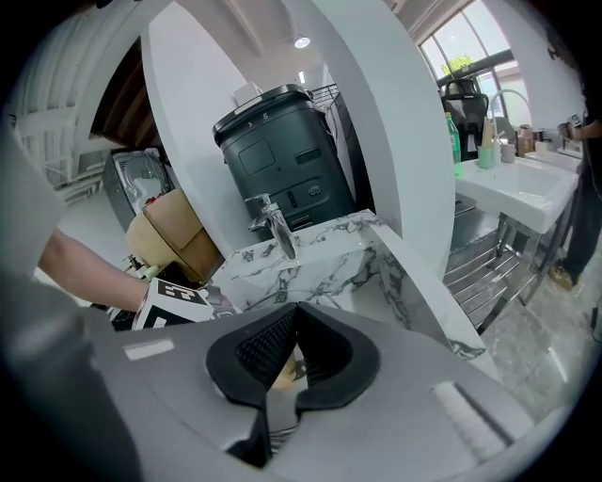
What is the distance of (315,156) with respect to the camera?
23.04 inches

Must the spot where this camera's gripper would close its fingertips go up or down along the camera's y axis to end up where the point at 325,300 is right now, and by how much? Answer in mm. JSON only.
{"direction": "down", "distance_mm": 124}

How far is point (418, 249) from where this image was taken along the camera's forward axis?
39.8 centimetres

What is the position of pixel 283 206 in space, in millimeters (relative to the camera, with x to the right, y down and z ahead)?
(-85, -145, 692)

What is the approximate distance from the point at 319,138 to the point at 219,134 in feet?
1.532

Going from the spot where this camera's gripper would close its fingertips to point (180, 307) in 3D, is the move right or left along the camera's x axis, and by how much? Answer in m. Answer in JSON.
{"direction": "left", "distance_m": 0.101}

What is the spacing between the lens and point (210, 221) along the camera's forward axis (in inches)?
26.79

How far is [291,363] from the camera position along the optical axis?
238 mm

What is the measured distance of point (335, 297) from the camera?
0.365 metres

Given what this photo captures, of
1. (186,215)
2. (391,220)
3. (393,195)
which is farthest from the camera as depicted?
(186,215)

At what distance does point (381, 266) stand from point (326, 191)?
0.467 m

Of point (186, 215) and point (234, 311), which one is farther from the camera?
point (186, 215)

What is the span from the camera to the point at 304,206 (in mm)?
687

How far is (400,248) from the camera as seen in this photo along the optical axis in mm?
193

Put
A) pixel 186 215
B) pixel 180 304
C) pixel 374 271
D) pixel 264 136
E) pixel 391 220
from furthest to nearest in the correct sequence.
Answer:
pixel 186 215, pixel 264 136, pixel 391 220, pixel 374 271, pixel 180 304

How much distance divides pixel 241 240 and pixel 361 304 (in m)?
0.758

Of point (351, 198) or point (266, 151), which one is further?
point (351, 198)

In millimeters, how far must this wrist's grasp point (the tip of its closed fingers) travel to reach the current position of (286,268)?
237

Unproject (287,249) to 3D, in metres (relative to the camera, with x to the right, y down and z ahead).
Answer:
(-0.034, 0.035, 0.354)

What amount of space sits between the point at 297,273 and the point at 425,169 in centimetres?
43.9

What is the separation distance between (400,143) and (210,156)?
96.2 cm

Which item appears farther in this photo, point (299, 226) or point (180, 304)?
point (299, 226)

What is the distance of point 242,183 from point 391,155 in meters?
0.649

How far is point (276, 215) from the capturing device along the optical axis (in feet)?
1.025

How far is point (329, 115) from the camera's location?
0.838m

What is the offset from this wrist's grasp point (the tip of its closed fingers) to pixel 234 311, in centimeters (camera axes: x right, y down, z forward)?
(-7.8, 4.4, 5.4)

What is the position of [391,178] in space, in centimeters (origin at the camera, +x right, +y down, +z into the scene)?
(25.0, -15.8, 33.6)
